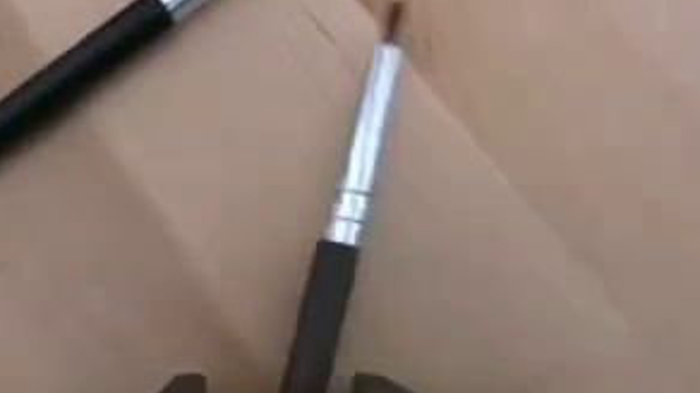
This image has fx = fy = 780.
How far from the spot at (665, 89) is the brush handle near (310, 329) (inches)? Number only. 2.4
Give me the depth of the brush handle near (310, 329). I need it in inches. Number only. 4.1
Measure how far the spot at (257, 82) and the spot at (53, 128) are from each other. I need it in inches. Number only. 1.2
How far from the spot at (147, 271) is the spot at (135, 164) (inches)? Number only. 0.6
Quick one: depth of the spot at (53, 128) (inches)? Number only. 4.3
The spot at (257, 82) is how far from the camera (inches)? Number only. 4.5
Estimate depth: the spot at (665, 89). I need it in inches. Number only. 4.7
